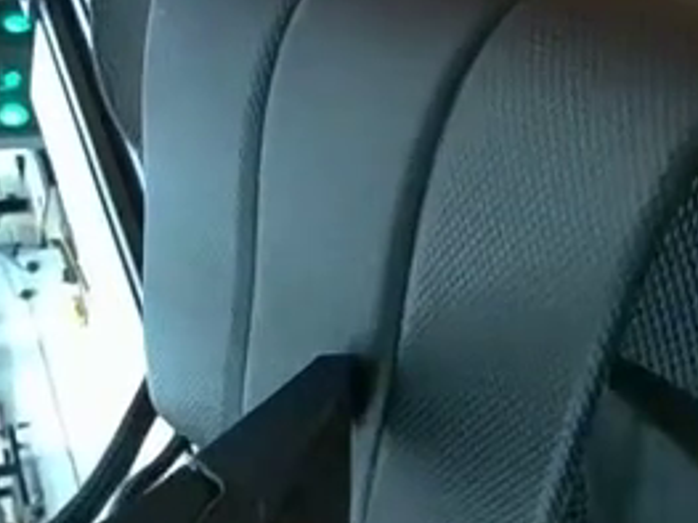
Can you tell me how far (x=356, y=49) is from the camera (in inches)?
4.01

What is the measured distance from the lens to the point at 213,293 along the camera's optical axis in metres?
0.13

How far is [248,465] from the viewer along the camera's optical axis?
76 mm

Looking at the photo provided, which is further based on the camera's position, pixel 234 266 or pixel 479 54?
pixel 234 266

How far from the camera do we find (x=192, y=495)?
0.07m

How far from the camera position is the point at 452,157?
0.09m

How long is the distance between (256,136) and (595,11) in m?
0.05

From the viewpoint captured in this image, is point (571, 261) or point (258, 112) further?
point (258, 112)

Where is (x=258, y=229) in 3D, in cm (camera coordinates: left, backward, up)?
(1.2, -11.8, 0.4)

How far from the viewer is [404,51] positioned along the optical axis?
97 mm

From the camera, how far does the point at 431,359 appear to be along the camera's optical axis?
100 millimetres

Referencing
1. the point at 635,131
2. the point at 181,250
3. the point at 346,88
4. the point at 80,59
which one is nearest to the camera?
the point at 635,131

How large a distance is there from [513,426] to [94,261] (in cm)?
36.2

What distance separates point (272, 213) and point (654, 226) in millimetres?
52

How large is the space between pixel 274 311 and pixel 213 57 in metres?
0.04

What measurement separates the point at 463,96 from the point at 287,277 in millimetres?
36

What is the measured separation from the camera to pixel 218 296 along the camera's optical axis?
0.13 meters

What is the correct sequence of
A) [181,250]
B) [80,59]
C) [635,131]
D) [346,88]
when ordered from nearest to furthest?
[635,131], [346,88], [181,250], [80,59]

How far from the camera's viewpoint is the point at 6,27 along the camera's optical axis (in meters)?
3.77

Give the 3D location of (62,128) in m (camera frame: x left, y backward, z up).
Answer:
(0.152, -0.457, 0.071)

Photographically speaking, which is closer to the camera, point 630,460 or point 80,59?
point 630,460

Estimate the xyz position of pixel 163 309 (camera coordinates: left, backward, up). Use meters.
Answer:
(0.029, -0.136, -0.007)
